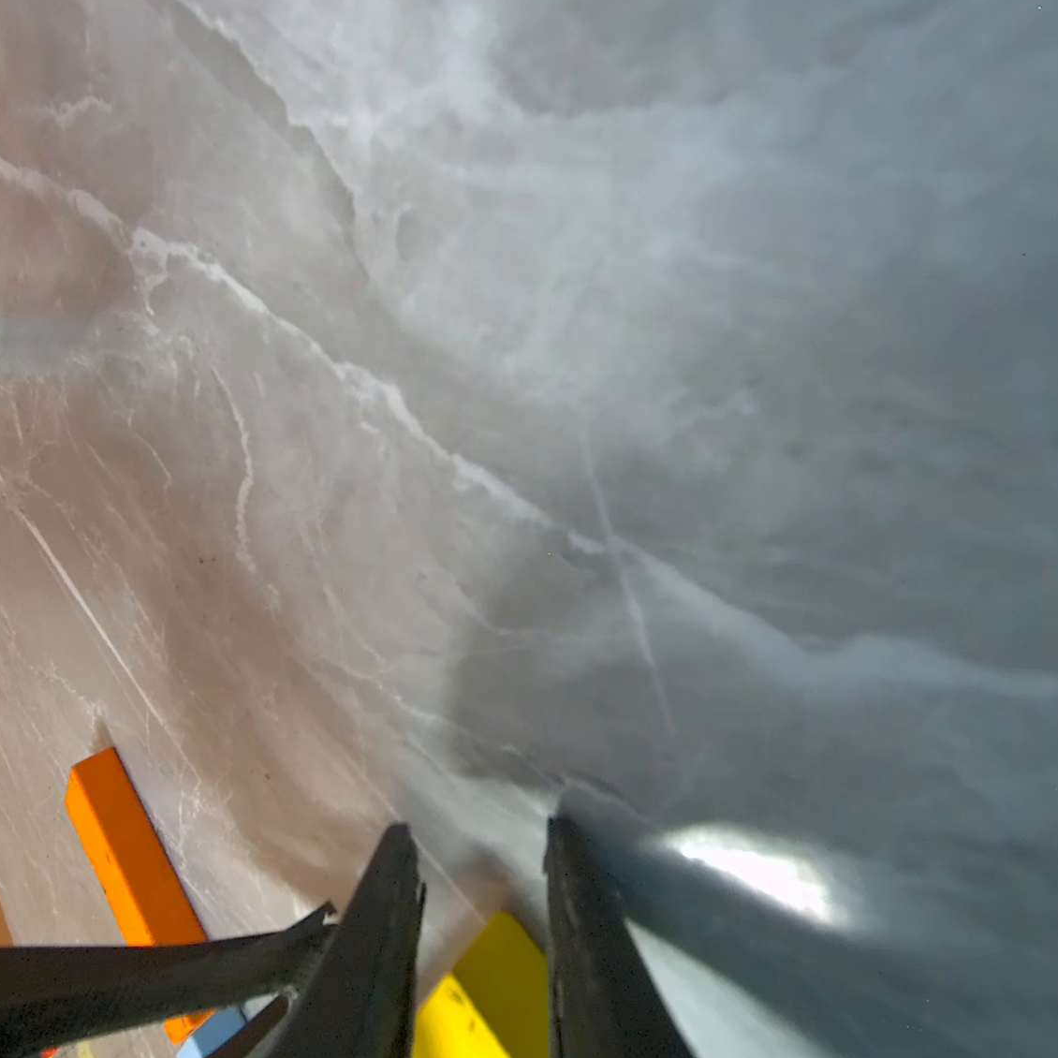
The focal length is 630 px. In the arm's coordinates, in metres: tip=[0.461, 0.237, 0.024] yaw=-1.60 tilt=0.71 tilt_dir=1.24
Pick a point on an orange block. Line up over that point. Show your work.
Orange block: at (106, 811)
Where the gripper would land: (522, 824)
Error right in the picture ≈ -0.165 m
Error up in the picture ≈ -0.080 m (measured in the arm's xy plane; from this camera angle, the point appears above the landing spot)
Picture right, in the arm's axes = (cos(yaw), sin(yaw)) = (cos(-1.60), sin(-1.60)) = (-0.029, -1.000)
Picture up, in the arm's axes = (-sin(yaw), cos(yaw)) = (1.000, -0.029)
Move = error right × picture right + error up × picture up = -0.165 × (-0.029, -1.000) + (-0.080) × (1.000, -0.029) = (-0.075, 0.167) m
New position = tip + move = (0.461, 0.237) + (-0.075, 0.167) = (0.386, 0.404) m
Length of the move = √((-0.075)² + 0.167²) = 0.183 m
Lined up before the move (within 0.02 m)? 0.183 ≥ 0.02, so no
